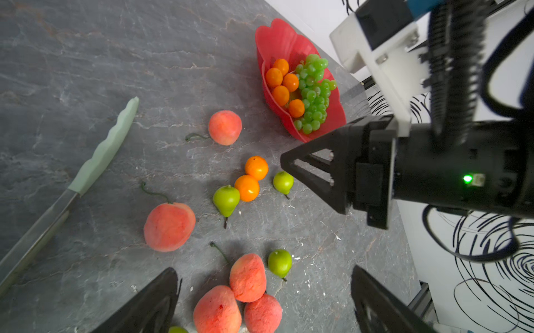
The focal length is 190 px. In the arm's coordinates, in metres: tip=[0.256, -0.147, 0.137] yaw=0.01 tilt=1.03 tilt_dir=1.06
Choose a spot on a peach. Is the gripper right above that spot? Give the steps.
Peach: pixel (247, 272)
Spot straight below the gripper: (180, 263)
Error right in the picture ≈ 0.056 m
Error up in the picture ≈ -0.010 m
Picture right, in the arm's axes = (cos(yaw), sin(yaw)) = (cos(0.01), sin(0.01)) = (1.000, 0.010)
Picture up, in the arm's axes = (-sin(yaw), cos(yaw)) = (-0.010, 1.000)
Move = error right × picture right + error up × picture up = 0.056 × (1.000, 0.010) + (-0.010) × (-0.010, 1.000) = (0.056, -0.009) m
New position = tip + move = (0.256, -0.147) + (0.056, -0.009) = (0.312, -0.156) m
Length of the move = √(0.056² + (-0.009)²) = 0.057 m
Lined up (within 0.02 m)? 0.057 ≥ 0.02, so no
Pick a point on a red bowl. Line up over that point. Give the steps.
Red bowl: pixel (279, 42)
Spot straight below the gripper: (180, 263)
Error right in the picture ≈ 0.121 m
Error up in the picture ≈ 0.367 m
Picture right, in the arm's axes = (cos(yaw), sin(yaw)) = (cos(0.01), sin(0.01)) = (1.000, 0.010)
Picture up, in the arm's axes = (-sin(yaw), cos(yaw)) = (-0.010, 1.000)
Move = error right × picture right + error up × picture up = 0.121 × (1.000, 0.010) + 0.367 × (-0.010, 1.000) = (0.117, 0.368) m
New position = tip + move = (0.256, -0.147) + (0.117, 0.368) = (0.373, 0.221) m
Length of the move = √(0.117² + 0.368²) = 0.386 m
Lined up to begin with (within 0.02 m)? 0.386 ≥ 0.02, so no
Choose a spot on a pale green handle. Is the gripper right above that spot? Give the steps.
Pale green handle: pixel (95, 165)
Spot straight below the gripper: (180, 263)
Error right in the picture ≈ -0.082 m
Error up in the picture ≈ 0.069 m
Picture right, in the arm's axes = (cos(yaw), sin(yaw)) = (cos(0.01), sin(0.01)) = (1.000, 0.010)
Picture up, in the arm's axes = (-sin(yaw), cos(yaw)) = (-0.010, 1.000)
Move = error right × picture right + error up × picture up = -0.082 × (1.000, 0.010) + 0.069 × (-0.010, 1.000) = (-0.083, 0.068) m
New position = tip + move = (0.256, -0.147) + (-0.083, 0.068) = (0.173, -0.079) m
Length of the move = √((-0.083)² + 0.068²) = 0.107 m
Lined up (within 0.02 m)? 0.107 ≥ 0.02, so no
